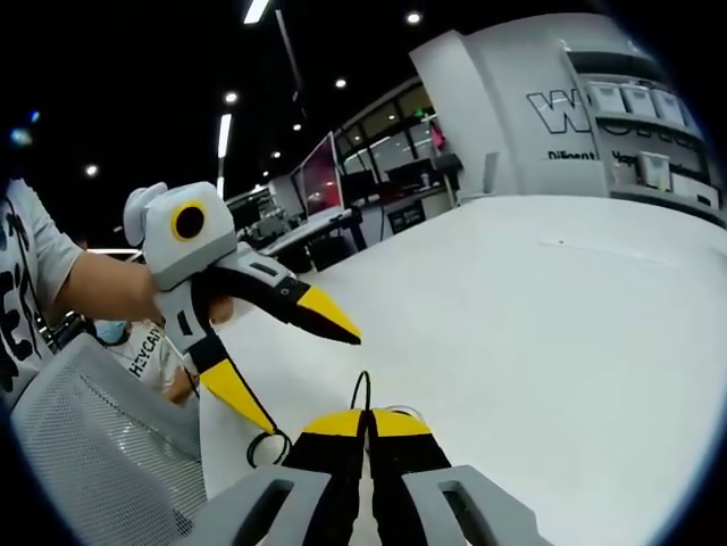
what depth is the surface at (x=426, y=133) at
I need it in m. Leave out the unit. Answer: 3.0
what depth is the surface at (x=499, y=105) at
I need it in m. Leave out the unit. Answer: 1.4
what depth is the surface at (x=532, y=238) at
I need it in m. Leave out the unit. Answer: 0.4
